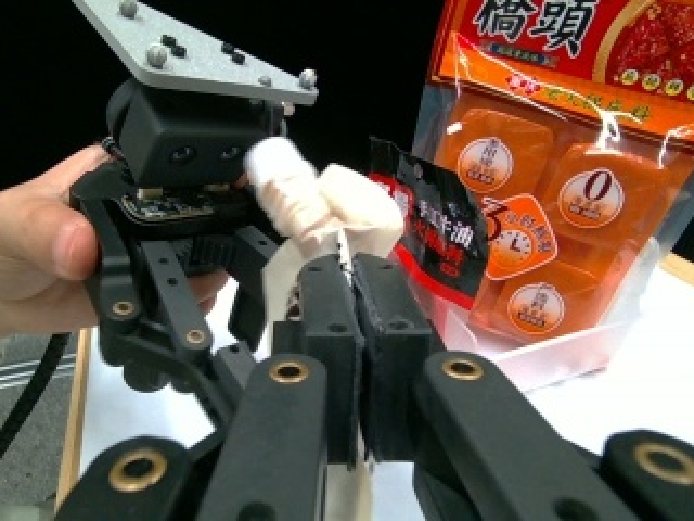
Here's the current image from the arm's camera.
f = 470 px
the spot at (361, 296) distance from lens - 3.7 inches
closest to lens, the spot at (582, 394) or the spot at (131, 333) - the spot at (131, 333)
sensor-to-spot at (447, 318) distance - 10.8 inches
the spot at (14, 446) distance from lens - 39.5 inches
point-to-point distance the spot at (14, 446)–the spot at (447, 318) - 45.7 inches
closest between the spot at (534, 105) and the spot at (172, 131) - the spot at (172, 131)
